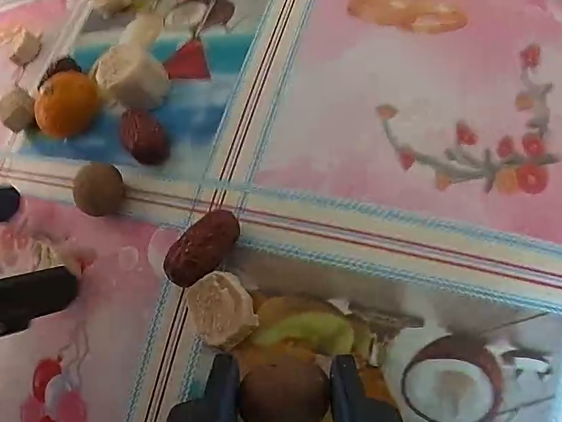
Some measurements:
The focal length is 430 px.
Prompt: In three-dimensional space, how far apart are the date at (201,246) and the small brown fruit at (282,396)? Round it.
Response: The date and the small brown fruit sit about 6 centimeters from each other.

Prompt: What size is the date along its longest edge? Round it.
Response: A ruler laid along the date would read about 3 centimeters.

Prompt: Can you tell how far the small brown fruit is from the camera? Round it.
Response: From the viewpoint of this photo, the small brown fruit is 11 centimeters away.

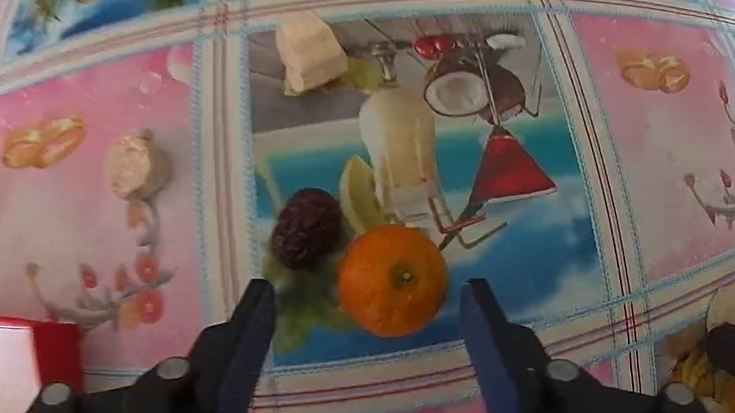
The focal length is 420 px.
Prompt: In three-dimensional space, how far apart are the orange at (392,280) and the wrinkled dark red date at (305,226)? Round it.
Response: The orange and the wrinkled dark red date sit about 3 centimeters from each other.

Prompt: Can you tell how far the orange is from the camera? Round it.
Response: From the viewpoint of this photo, the orange is 11 centimeters away.

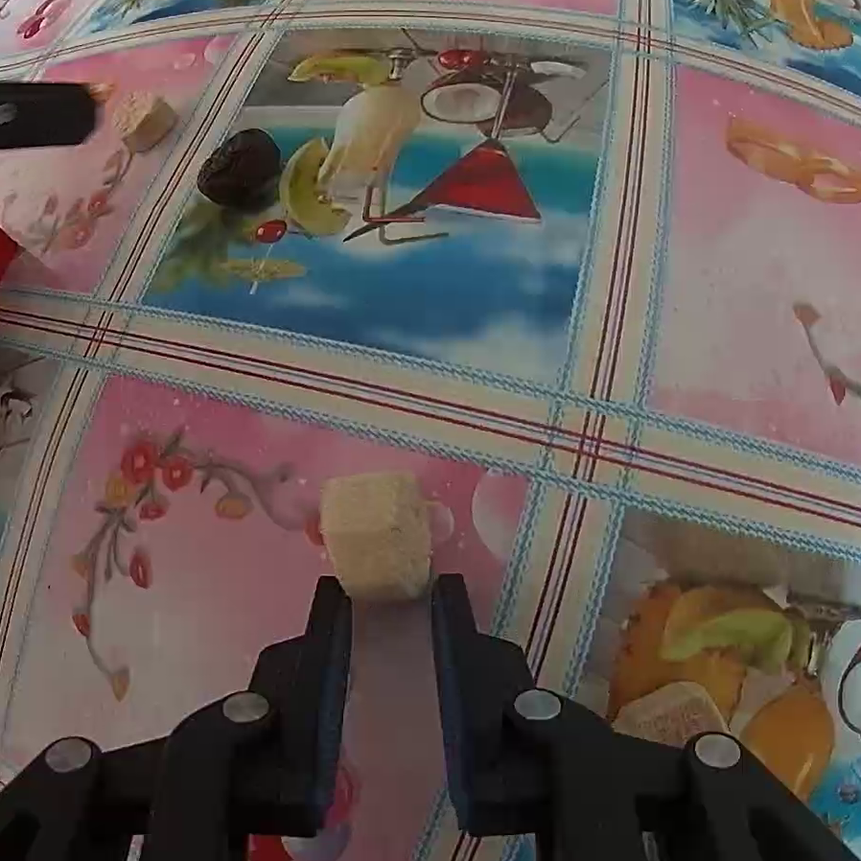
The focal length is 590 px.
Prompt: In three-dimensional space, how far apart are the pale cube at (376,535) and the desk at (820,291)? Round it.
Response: The pale cube and the desk sit about 14 centimeters from each other.

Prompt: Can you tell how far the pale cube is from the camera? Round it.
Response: From the viewpoint of this photo, the pale cube is 11 centimeters away.

